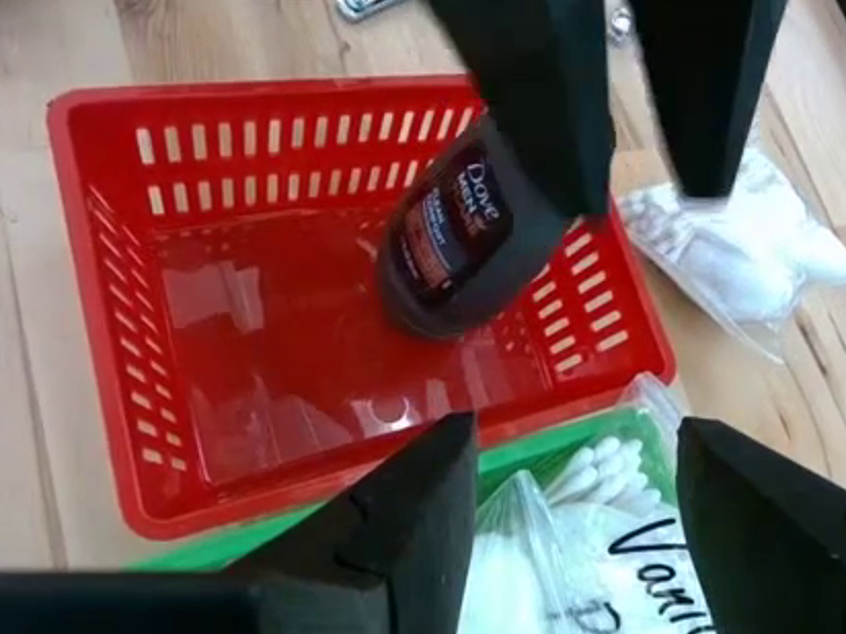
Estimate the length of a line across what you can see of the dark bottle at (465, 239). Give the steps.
Actual span ≈ 4.2 cm
Opposite edges: (413, 188), (519, 293)
Apparent span = √((519 - 413)² + (293 - 188)²) = 149 px
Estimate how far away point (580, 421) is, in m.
0.189
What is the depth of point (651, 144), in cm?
31.5
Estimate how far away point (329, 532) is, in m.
0.066
